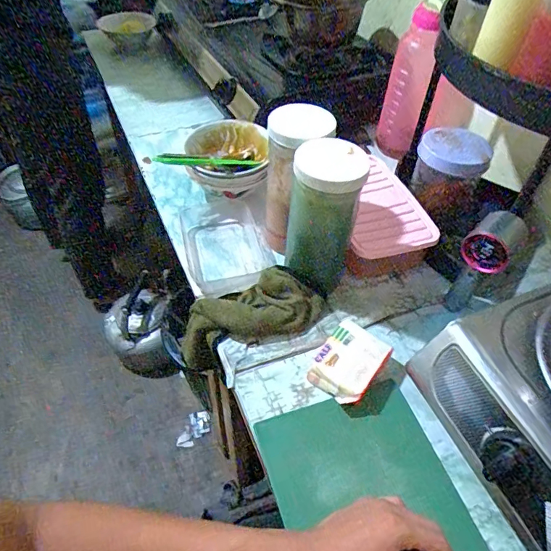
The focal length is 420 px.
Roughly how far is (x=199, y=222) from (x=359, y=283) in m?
0.292

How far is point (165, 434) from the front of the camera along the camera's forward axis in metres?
1.246

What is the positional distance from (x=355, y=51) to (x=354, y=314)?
70.2 centimetres

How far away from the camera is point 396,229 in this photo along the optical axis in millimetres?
642

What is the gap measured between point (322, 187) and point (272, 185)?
0.154 m

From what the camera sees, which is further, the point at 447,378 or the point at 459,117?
the point at 459,117

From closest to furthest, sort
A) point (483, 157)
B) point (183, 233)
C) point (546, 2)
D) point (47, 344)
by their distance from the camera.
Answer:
point (546, 2), point (483, 157), point (183, 233), point (47, 344)

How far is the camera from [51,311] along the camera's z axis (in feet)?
4.104

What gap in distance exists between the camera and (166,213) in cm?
75.1

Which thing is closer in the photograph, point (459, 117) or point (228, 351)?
point (228, 351)

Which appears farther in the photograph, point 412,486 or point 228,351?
point 228,351

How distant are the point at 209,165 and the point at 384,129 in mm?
403

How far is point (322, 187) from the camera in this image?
489 mm

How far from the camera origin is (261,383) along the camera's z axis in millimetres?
535

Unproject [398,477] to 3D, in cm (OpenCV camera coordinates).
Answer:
(13.8, 22.7, 47.6)

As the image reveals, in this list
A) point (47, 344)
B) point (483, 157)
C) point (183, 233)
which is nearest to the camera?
point (483, 157)

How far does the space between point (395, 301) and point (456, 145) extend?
0.260 metres

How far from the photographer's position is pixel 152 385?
1.298m

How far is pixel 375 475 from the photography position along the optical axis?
477 mm

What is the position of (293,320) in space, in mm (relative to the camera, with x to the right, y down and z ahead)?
(25, 62, 577)

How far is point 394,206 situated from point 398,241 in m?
0.091

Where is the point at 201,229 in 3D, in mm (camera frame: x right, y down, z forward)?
(-126, -78, 720)

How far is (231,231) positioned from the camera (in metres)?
0.726
